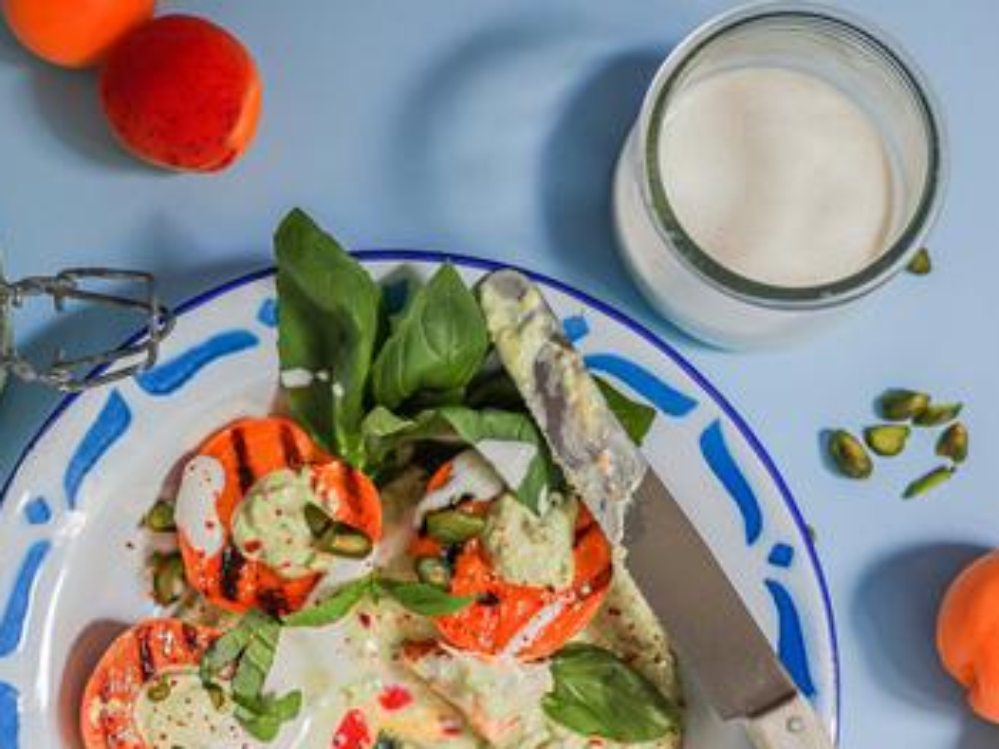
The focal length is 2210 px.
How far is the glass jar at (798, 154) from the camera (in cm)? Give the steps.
Opposite edges: (776, 2), (776, 348)
Physical size ~ 9.5 cm
Size in pixels = 348 - 2 = 346 px
Distance from the camera = focal length * physical size / size in pixels = 2210 * 9.5 / 346 = 60.7 cm
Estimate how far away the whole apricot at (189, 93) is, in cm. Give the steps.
Opposite edges: (98, 93), (262, 93)
Physical size ~ 4.5 cm
Size in pixels = 262 - 98 = 164 px
Distance from the camera = focal length * physical size / size in pixels = 2210 * 4.5 / 164 = 60.6 cm
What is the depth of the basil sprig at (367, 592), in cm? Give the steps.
Opposite edges: (286, 616), (471, 603)
Physical size ~ 5.0 cm
Size in pixels = sqrt((471 - 286)**2 + (616 - 603)**2) = 185 px
Distance from the camera = focal length * physical size / size in pixels = 2210 * 5.0 / 185 = 59.7 cm
